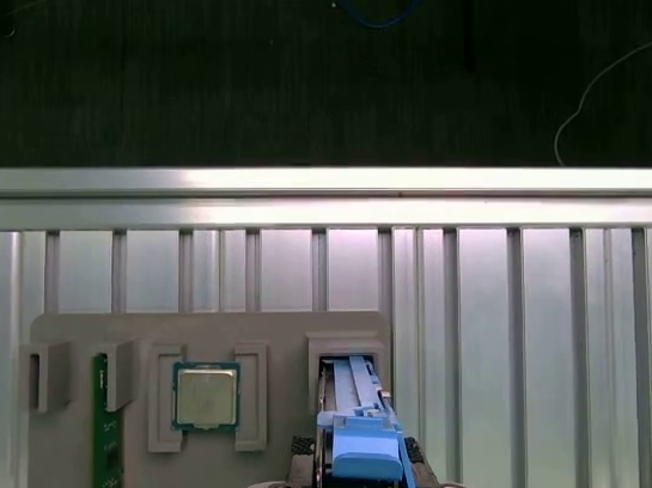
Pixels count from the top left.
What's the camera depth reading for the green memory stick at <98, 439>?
245 mm.

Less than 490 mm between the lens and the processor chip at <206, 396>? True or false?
True.

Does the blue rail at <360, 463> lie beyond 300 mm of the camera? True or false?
False.

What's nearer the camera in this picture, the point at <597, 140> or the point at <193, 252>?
The point at <193, 252>.

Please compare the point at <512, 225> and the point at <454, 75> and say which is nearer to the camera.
The point at <512, 225>.

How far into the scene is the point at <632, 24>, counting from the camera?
1156 mm.

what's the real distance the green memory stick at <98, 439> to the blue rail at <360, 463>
185 mm.

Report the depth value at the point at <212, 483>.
265 mm.

